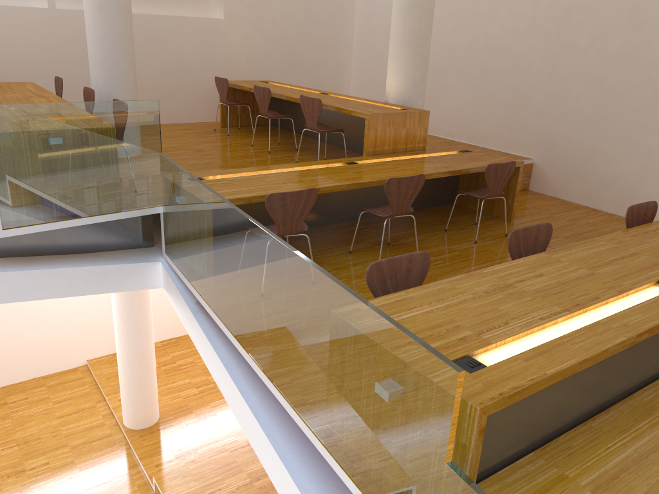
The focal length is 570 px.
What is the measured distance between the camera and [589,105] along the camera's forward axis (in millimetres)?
6062

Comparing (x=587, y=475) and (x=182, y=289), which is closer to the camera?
(x=587, y=475)

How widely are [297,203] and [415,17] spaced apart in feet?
9.88

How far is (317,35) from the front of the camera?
28.5 ft

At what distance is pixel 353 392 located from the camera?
2141 millimetres

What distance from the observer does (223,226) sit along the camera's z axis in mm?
3143

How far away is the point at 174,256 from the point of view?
13.6 feet

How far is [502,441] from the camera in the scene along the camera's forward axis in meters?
1.90

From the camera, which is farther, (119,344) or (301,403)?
(119,344)

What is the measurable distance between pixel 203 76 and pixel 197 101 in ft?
1.18

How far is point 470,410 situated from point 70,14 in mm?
6895

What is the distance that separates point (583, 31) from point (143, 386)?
6.27 metres

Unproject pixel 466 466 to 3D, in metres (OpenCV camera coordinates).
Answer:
(0.44, 0.70, 1.82)

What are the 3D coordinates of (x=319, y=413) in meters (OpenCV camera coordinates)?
(-0.04, 0.71, 2.42)

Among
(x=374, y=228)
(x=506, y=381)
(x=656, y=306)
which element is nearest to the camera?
(x=506, y=381)

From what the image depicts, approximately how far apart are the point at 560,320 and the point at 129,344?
17.4ft

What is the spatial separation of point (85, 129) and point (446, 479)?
318 cm

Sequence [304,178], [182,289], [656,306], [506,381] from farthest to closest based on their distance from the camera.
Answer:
[304,178] → [182,289] → [656,306] → [506,381]

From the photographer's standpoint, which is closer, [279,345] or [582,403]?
[582,403]

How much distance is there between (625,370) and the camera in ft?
7.58

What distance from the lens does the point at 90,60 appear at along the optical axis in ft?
17.9

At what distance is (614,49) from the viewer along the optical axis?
5745mm

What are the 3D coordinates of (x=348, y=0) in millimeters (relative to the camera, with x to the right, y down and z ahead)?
(293, -3812, 8816)
